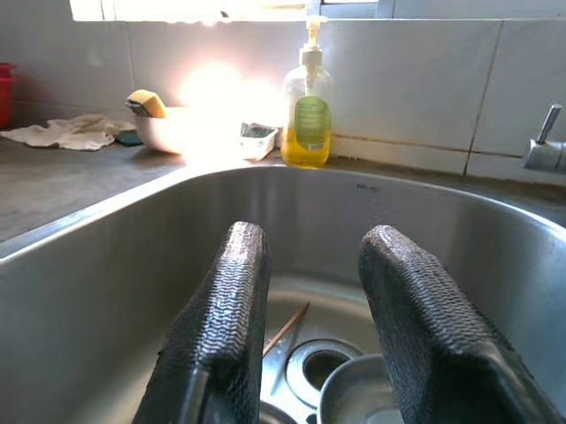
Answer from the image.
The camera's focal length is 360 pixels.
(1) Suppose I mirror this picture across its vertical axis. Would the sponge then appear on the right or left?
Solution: right
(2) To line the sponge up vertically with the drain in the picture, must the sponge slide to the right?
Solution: yes
